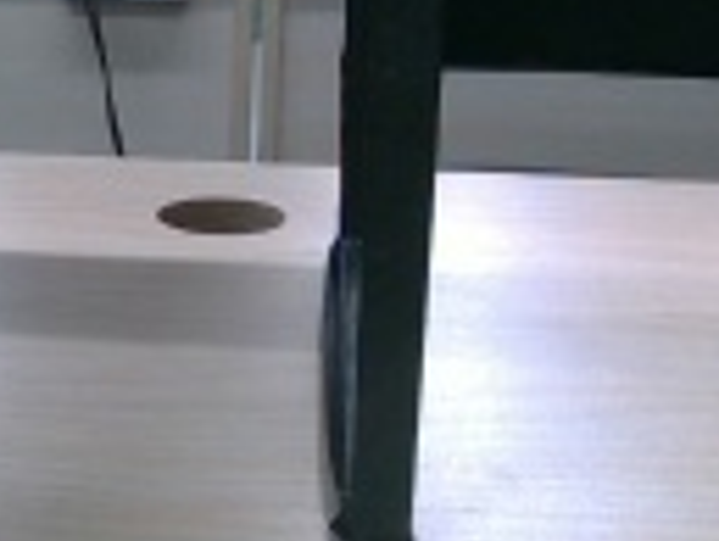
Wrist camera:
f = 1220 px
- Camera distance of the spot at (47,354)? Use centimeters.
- 37.4 centimeters from the camera.
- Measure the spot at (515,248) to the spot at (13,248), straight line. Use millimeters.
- Estimated: 201 millimeters.
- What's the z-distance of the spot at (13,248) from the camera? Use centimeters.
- Approximately 46.8 centimeters.
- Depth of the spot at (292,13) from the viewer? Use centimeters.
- About 162.9 centimeters from the camera.
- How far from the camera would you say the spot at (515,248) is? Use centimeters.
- 50.8 centimeters or so.
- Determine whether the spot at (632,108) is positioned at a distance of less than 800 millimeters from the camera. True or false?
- False
